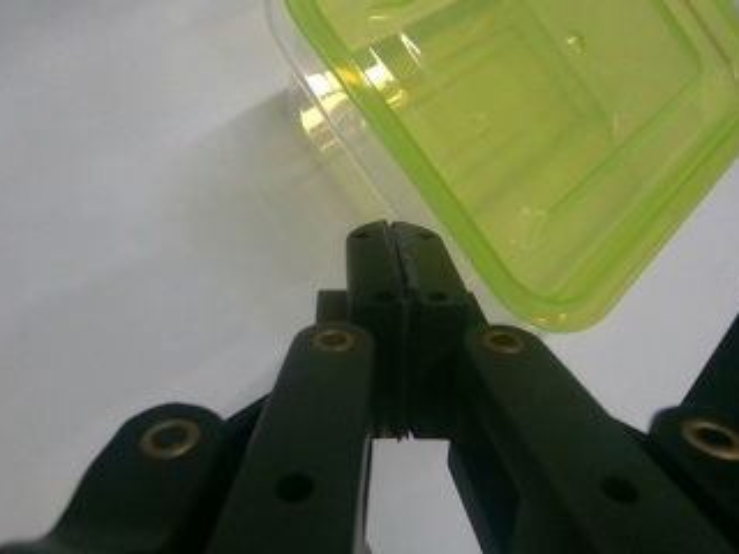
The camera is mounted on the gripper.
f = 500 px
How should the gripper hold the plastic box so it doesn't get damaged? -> Gently, without squeezing hard
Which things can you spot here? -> A lidded plastic container and a black gripper
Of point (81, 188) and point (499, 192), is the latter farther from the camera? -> yes
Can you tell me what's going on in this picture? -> A black robotic gripper with its fingers closed is next to a clear plastic container with a green lid on a pale surface.
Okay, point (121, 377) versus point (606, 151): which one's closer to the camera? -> point (121, 377)
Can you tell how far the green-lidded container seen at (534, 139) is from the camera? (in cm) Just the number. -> 18.6
